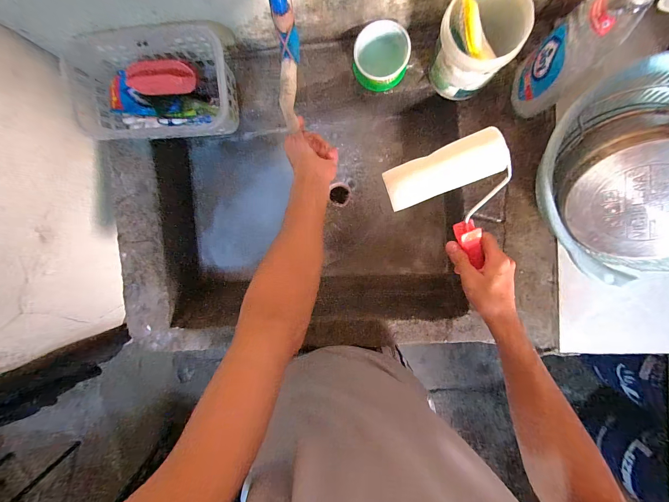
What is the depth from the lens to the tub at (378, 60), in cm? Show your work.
Edges: (382, 19), (382, 92)
True size parallel to the image plane: about 13.0 cm
Size in the image = 92 - 19 = 73 px
Focal length: about 290 px
Distance = focal length * true size / size in the image = 290 * 13.0 / 73 = 51.6 cm
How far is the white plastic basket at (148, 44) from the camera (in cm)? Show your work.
Edges: (68, 87), (234, 76)
True size parallel to the image plane: about 30.8 cm
Size in the image = sqrt((234 - 68)^2 + (87 - 76)^2) = 166 px
Distance = focal length * true size / size in the image = 290 * 30.8 / 166 = 53.8 cm
